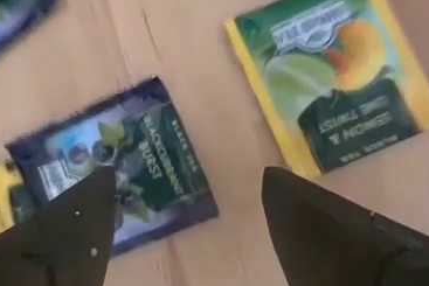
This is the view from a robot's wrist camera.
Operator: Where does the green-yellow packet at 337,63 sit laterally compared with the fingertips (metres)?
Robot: Close to 0.064 m right.
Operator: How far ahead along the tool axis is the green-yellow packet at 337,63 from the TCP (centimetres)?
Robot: Still 6.0 cm.
